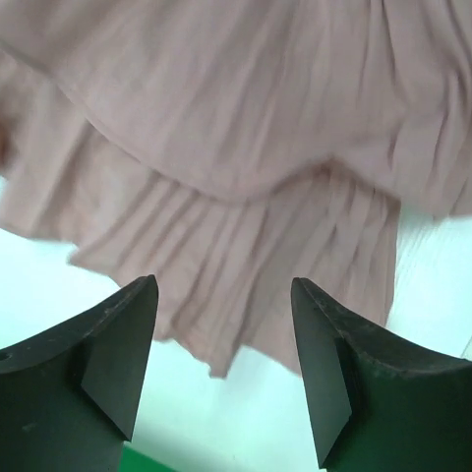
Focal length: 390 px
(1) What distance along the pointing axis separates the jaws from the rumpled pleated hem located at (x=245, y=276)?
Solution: 6.7 centimeters
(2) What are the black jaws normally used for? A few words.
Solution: Gripping and holding objects
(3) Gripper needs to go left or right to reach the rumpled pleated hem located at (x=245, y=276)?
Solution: right
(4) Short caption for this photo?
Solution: Rumpled fabric below a robot gripper
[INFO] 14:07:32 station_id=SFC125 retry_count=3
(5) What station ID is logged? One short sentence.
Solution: The logged station ID is SFC125.
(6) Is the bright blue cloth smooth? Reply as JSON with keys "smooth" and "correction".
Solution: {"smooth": false, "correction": "The cloth is a dusty mauve-brown, not bright blue."}
